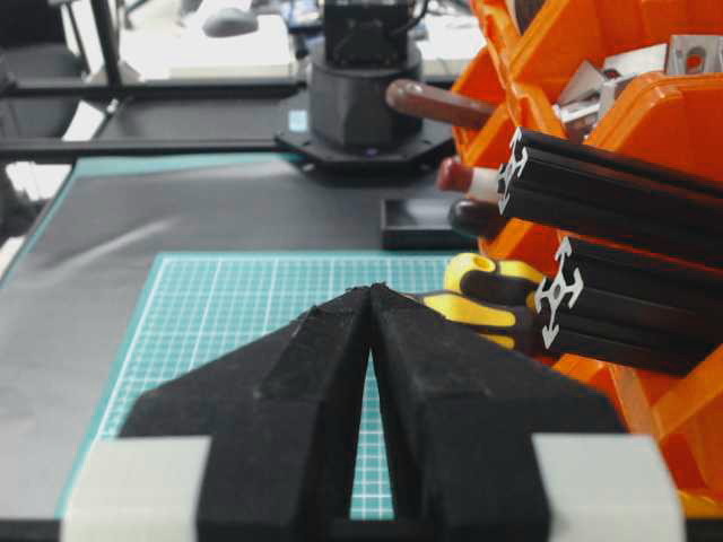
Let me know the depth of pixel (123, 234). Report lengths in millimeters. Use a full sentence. From where the picture was taken, pixel (123, 234) is about 623 mm away.
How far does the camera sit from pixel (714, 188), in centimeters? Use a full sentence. Pixel (714, 188) lies at roughly 20.5 cm from the camera.
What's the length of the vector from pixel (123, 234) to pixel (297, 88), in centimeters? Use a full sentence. The vector from pixel (123, 234) to pixel (297, 88) has a length of 31.1 cm.
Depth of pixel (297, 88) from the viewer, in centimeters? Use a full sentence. From where the picture was taken, pixel (297, 88) is about 84.0 cm away.
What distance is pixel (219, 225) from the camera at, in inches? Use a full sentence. Pixel (219, 225) sits 24.8 in from the camera.
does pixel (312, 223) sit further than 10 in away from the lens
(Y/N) Y
